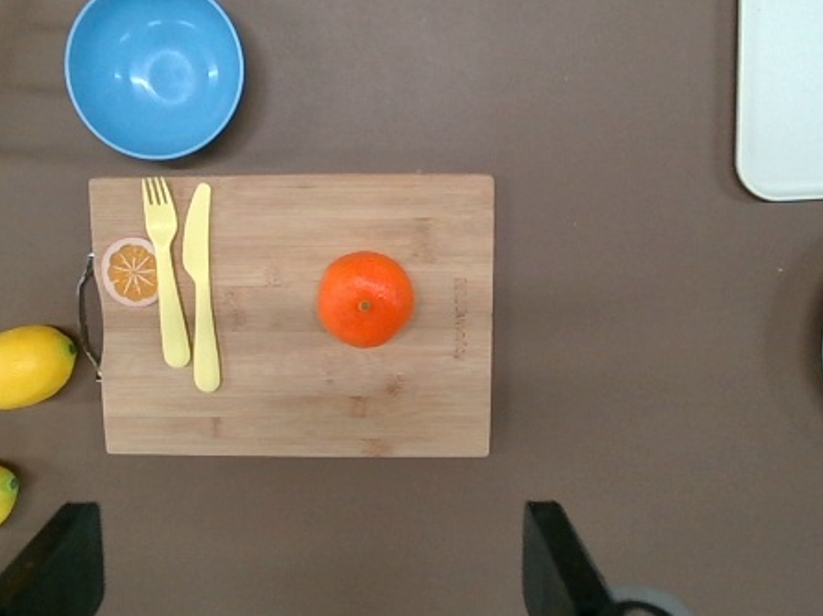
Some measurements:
the cutting board at (299, 395) depth from viewpoint (cm):
60.0
gripper advance needed to reach the orange at (364, 294) (cm):
36.5
required lateral move for the orange at (364, 294):
right
